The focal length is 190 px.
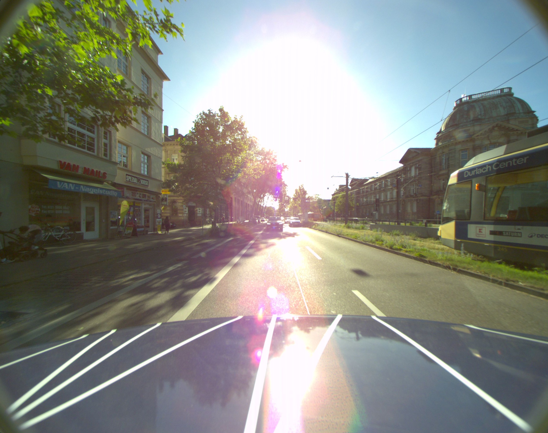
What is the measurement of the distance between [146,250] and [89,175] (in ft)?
17.8

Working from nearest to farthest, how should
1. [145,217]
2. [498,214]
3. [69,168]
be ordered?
[498,214] → [69,168] → [145,217]

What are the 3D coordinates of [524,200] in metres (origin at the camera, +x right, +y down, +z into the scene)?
(6.37, -0.46, 4.92)

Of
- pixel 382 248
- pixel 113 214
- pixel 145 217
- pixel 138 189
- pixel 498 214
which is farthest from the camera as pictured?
pixel 145 217

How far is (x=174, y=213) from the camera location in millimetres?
31174

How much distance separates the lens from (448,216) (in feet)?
22.8

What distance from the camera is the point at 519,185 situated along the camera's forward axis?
21.3 ft

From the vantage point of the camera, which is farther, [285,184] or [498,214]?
[285,184]

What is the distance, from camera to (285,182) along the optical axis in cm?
5365

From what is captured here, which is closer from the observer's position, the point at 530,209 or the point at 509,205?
the point at 530,209

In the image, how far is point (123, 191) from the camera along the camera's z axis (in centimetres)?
1262

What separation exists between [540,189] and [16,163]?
1737cm

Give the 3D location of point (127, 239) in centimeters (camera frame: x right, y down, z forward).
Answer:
(-1013, 146, 1321)

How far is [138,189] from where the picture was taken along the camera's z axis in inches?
596

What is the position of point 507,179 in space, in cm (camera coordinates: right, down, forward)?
(810, -137, 670)

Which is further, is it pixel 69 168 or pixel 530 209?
pixel 69 168

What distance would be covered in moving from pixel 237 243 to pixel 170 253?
14.4ft

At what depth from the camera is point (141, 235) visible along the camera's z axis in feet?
50.6

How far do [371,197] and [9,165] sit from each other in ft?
270

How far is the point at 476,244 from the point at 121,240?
57.9ft

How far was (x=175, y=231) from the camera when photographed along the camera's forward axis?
73.9ft

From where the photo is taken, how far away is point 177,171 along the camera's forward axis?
563 inches

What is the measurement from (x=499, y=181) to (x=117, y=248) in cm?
1676
